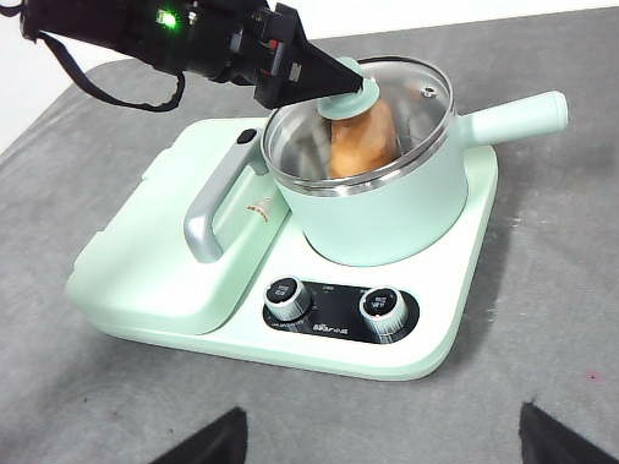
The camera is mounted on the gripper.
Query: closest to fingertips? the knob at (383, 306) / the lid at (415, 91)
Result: the knob
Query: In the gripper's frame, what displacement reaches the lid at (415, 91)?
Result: right: 27 mm, up: 62 mm, forward: 359 mm
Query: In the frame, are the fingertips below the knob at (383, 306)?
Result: yes
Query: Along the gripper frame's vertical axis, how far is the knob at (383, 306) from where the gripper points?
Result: down: 84 mm
